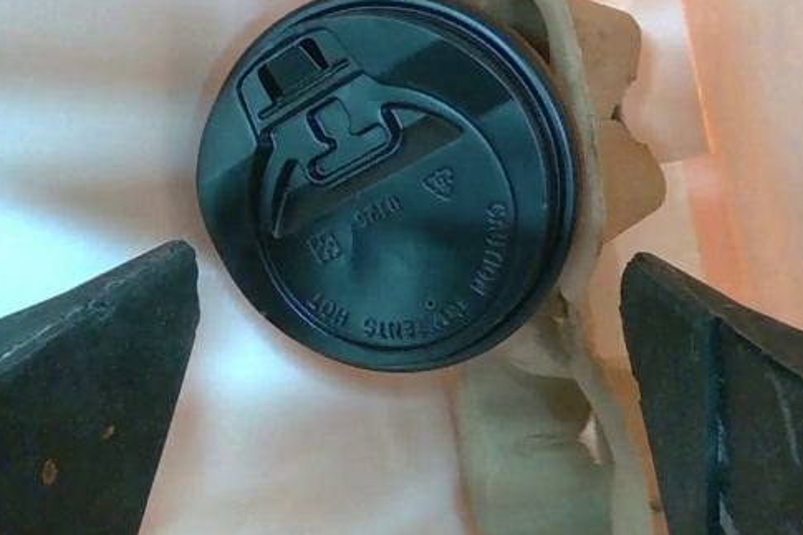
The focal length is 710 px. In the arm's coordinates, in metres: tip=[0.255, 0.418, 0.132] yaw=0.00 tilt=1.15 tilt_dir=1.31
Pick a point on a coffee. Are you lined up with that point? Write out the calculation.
Coffee: at (393, 179)
Where the gripper would land if lowered vertically: (391, 265)
Error right in the image ≈ -0.002 m
Error up in the image ≈ 0.018 m
Image right, in the arm's axes = (cos(yaw), sin(yaw)) = (cos(0.00), sin(0.00)) = (1.000, 0.000)
Image up, in the arm's axes = (-sin(yaw), cos(yaw)) = (0.000, 1.000)
Move = error right × image right + error up × image up = -0.002 × (1.000, 0.000) + 0.018 × (0.000, 1.000) = (-0.002, 0.018) m
Goal = tip + move = (0.255, 0.418) + (-0.002, 0.018) = (0.253, 0.436) m
Distance to move = √((-0.002)² + 0.018²) = 0.018 m
Lined up (within 0.02 m)? 0.018 < 0.02, so yes
